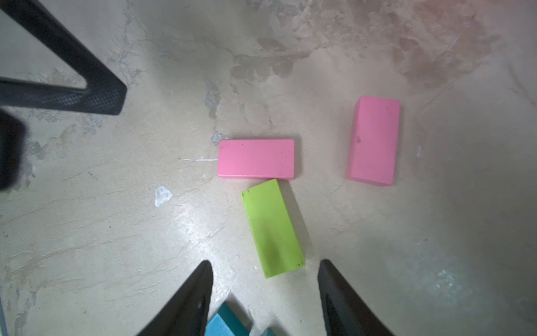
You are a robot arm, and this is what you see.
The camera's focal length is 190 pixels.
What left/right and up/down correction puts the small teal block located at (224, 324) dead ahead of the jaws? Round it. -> 3 cm left and 6 cm down.
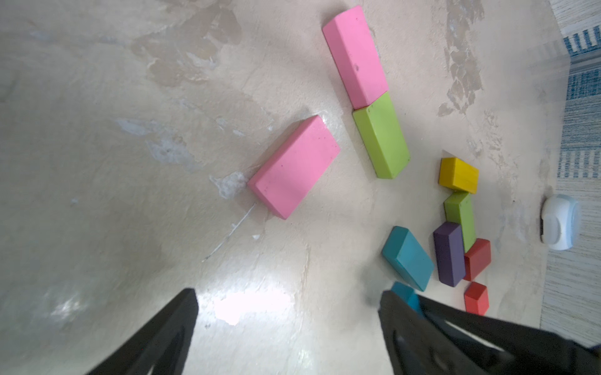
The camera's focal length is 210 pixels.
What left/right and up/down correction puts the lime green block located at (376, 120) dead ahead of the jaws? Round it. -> 6 cm right and 6 cm up.
